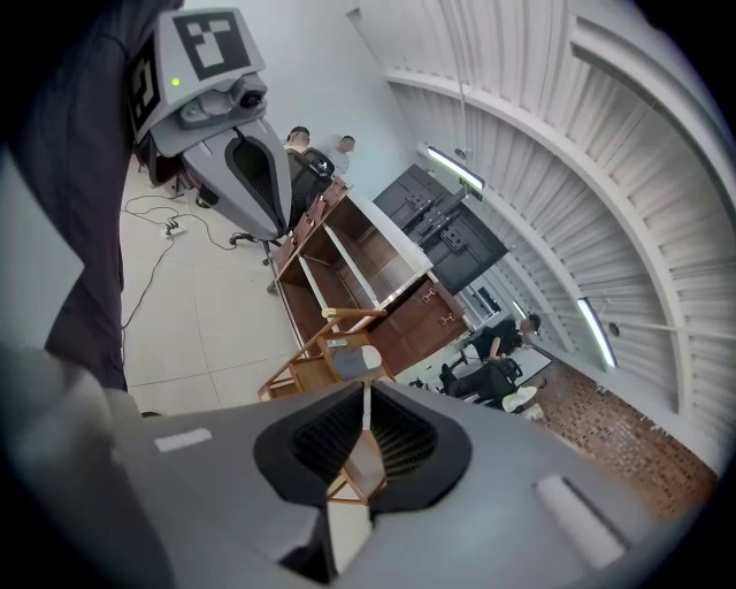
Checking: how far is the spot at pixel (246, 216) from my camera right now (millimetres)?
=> 113 mm.
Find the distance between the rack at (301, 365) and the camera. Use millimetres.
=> 681 mm.
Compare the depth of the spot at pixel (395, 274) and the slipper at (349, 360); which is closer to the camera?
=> The slipper at (349, 360).
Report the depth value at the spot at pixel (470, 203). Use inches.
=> 126 in.
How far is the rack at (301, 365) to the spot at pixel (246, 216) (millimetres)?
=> 698 mm.
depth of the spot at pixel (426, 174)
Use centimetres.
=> 141 cm.
